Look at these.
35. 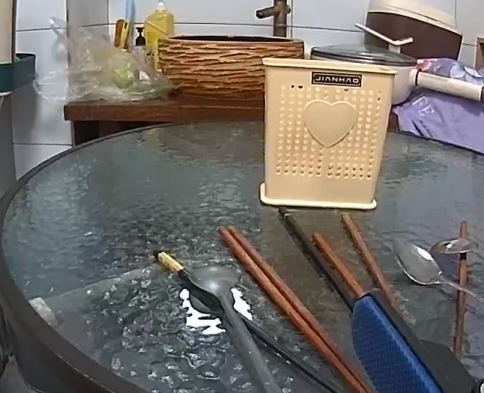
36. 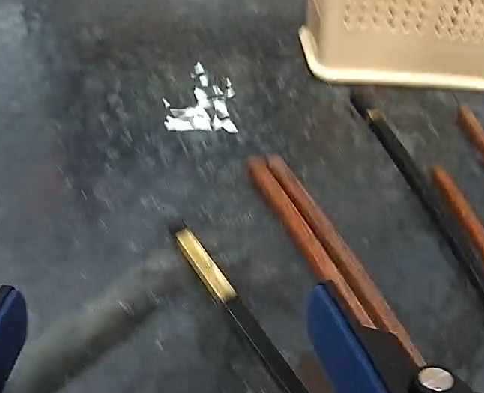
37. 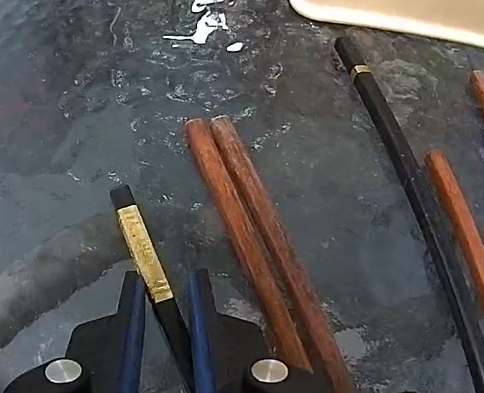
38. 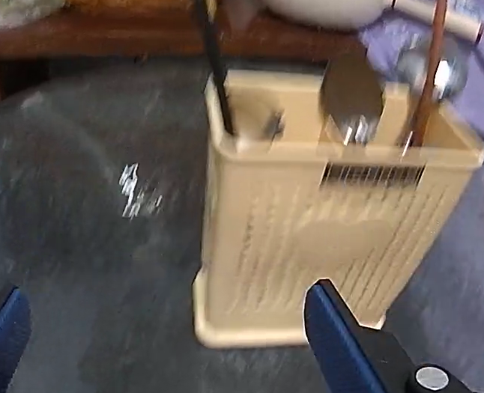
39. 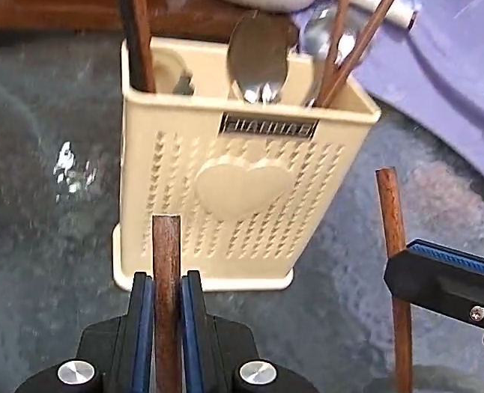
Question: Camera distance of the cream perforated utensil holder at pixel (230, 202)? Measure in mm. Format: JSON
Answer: {"result_mm": 269}

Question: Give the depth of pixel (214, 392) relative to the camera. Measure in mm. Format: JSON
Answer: {"result_mm": 78}

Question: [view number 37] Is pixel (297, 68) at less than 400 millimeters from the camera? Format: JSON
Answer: {"result": true}

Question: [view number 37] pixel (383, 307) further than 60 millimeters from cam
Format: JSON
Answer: {"result": true}

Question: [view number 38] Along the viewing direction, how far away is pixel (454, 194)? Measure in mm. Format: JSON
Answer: {"result_mm": 228}

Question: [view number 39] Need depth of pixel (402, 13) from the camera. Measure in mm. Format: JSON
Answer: {"result_mm": 785}

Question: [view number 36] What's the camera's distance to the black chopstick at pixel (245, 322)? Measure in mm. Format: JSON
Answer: {"result_mm": 163}

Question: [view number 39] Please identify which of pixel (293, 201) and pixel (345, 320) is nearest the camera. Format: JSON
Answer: {"result": "pixel (293, 201)"}

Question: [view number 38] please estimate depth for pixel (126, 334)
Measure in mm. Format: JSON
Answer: {"result_mm": 289}

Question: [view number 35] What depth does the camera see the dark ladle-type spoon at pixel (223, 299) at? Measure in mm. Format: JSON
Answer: {"result_mm": 339}

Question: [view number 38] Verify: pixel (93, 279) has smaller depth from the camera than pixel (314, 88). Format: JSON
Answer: {"result": false}

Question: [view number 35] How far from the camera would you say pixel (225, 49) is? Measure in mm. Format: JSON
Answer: {"result_mm": 1008}

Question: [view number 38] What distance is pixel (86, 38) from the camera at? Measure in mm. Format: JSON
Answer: {"result_mm": 677}

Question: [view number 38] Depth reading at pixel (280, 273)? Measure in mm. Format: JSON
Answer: {"result_mm": 253}

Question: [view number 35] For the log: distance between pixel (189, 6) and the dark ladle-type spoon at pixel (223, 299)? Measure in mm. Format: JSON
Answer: {"result_mm": 1240}

